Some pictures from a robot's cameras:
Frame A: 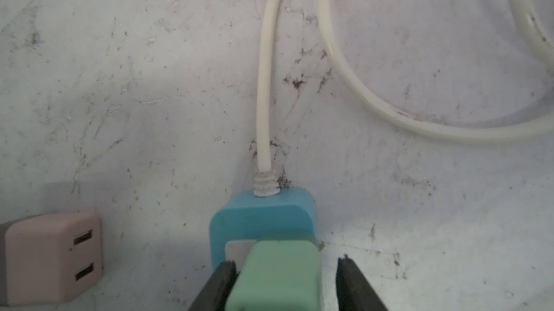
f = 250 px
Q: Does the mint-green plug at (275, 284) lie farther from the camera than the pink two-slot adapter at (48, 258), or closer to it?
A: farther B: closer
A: B
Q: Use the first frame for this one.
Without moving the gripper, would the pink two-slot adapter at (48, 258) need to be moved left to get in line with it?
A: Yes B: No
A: B
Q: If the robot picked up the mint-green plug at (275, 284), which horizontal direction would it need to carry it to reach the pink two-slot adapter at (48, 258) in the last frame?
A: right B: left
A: B
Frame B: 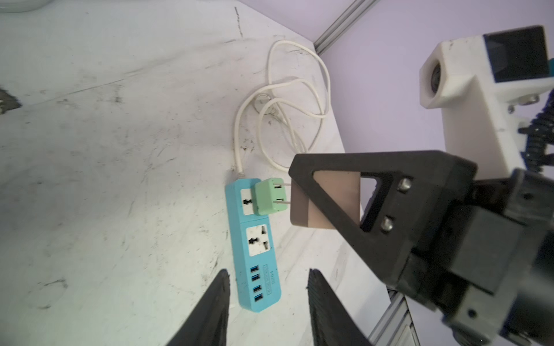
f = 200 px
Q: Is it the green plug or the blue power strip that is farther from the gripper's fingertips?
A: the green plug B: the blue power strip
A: B
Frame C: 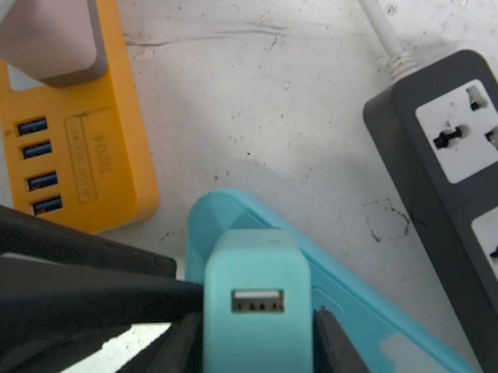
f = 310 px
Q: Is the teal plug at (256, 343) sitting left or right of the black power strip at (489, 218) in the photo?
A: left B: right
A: A
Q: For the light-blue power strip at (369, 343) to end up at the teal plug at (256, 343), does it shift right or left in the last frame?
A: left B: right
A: A
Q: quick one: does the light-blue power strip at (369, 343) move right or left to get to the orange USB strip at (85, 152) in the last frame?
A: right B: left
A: B
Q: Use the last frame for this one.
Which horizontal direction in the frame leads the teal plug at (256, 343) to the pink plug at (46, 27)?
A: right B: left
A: B
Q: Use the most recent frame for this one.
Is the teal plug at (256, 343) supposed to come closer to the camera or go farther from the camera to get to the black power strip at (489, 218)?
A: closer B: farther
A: B
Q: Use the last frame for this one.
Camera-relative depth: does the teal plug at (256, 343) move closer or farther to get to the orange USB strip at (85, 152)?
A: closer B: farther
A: B
